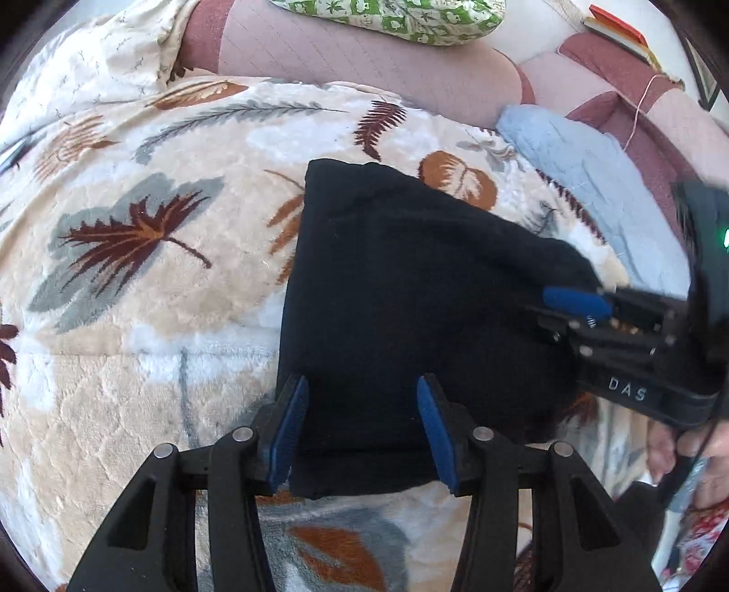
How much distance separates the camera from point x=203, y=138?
0.201m
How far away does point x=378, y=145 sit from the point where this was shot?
0.272m
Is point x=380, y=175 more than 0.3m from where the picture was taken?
nope
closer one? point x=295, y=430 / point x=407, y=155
point x=295, y=430
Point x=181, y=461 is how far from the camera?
0.063m
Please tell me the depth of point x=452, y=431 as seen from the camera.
0.077m
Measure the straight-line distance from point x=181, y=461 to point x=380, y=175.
0.194m
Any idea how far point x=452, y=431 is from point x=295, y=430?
0.053m
